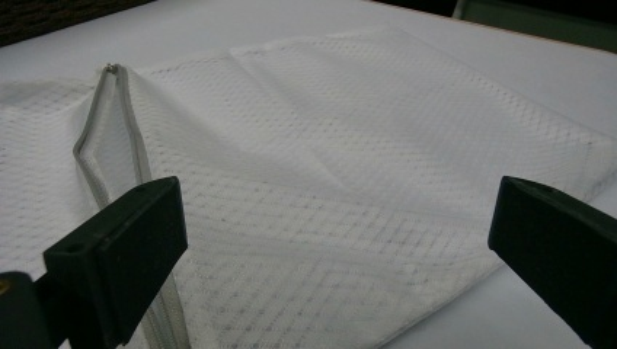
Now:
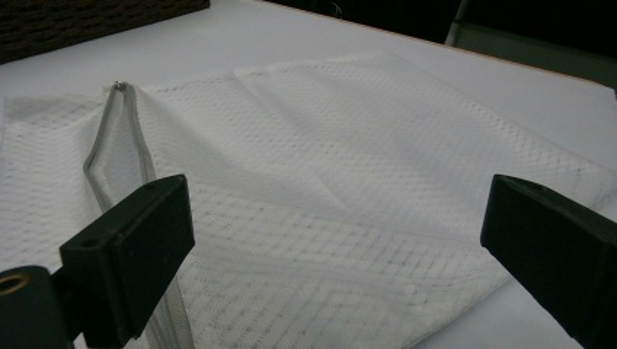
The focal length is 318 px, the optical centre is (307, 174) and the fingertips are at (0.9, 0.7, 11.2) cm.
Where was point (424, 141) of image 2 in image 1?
[426, 117]
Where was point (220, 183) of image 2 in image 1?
[214, 164]
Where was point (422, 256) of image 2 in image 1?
[423, 235]
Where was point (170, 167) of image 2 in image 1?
[163, 149]
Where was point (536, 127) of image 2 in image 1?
[545, 99]
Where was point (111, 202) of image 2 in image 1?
[103, 186]
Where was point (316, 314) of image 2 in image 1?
[312, 295]
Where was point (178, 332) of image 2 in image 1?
[170, 314]
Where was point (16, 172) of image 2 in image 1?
[9, 158]
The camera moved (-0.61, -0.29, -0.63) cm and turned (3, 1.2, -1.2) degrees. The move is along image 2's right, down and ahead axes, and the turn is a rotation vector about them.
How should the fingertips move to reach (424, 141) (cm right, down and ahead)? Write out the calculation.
Match in image 1: (426, 117)
Lens distortion: small
Corrected for the turn = (426, 117) rotated by (-3, -1.2, 1.2) degrees = (419, 137)
Parallax in x = 419 − 424 = -5 px, too small to triangulate
Depth by eye ≈ 25.5 cm
Right of the camera = (x − centre x) × depth ÷ focal length = (424 − 307) × 25.5 ÷ 318 = 9.4 cm
Down from the camera = (y − centre y) × depth ÷ focal length = (141 − 174) × 25.5 ÷ 318 = -2.6 cm
From the fingertips = (right, down, depth) − fingertips = (9.4, -2.6, 25.5) − (0.9, 0.7, 11.2) = (8.5, -3.3, 14.3) cm
If I closed now, would that point be between the fingertips? no
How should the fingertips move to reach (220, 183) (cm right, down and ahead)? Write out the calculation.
Match in image 1: (214, 164)
Lens distortion: small
Corrected for the turn = (214, 164) rotated by (-3, -1.2, 1.2) degrees = (207, 179)
Parallax in x = 207 − 220 = -13 px
Pixels from centre = 207 − 307 = -100 px
Depth = (focal length × move right − pixels from centre × move ahead) ÷ parallax = (318 × (-0.61) − (-100) × (-0.63)) ÷ (-13) = (-193.98 − 63) ÷ (-13) = -256.98 ÷ (-13) = 19.8 cm
Right of the camera = (x − centre x) × depth ÷ focal length = (220 − 307) × 19.8 ÷ 318 = -5.4 cm
Down from the camera = (y − centre y) × depth ÷ focal length = (183 − 174) × 19.8 ÷ 318 = 0.6 cm
From the fingertips = (right, down, depth) − fingertips = (-5.4, 0.6, 19.8) − (0.9, 0.7, 11.2) = (-6.3, -0.1, 8.6) cm
If I closed now, would that point be between the fingertips? no
